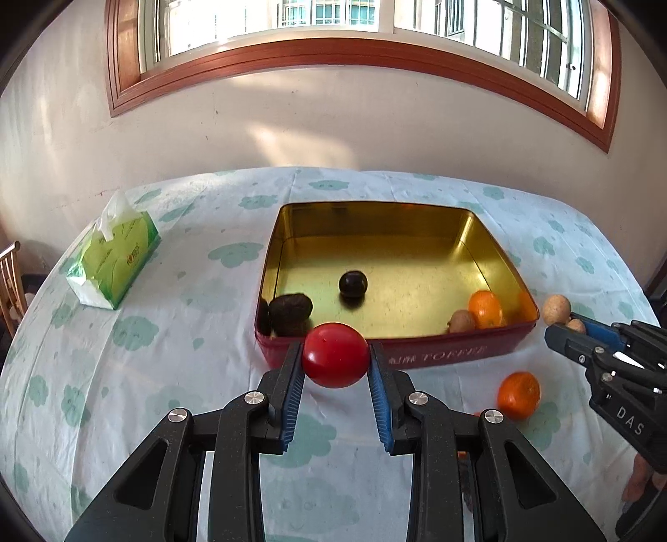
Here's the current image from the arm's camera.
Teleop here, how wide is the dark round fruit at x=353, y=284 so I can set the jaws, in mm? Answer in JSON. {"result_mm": 26}
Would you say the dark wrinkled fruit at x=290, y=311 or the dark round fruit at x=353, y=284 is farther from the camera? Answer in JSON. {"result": "dark round fruit"}
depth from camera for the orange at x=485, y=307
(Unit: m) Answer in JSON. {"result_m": 0.203}
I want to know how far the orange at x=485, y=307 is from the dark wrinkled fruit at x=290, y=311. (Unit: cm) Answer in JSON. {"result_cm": 17.1}
